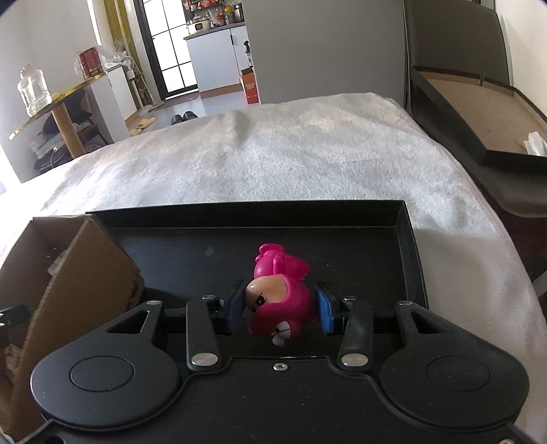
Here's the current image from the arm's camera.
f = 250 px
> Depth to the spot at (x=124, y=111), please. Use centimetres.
224.4 centimetres
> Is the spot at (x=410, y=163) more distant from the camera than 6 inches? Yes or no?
yes
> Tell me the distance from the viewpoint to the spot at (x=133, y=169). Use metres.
0.457 metres
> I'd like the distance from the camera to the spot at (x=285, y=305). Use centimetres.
11.5 centimetres
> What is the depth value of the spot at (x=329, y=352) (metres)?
0.158 metres
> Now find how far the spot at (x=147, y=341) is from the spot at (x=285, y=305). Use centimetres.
6.8 centimetres
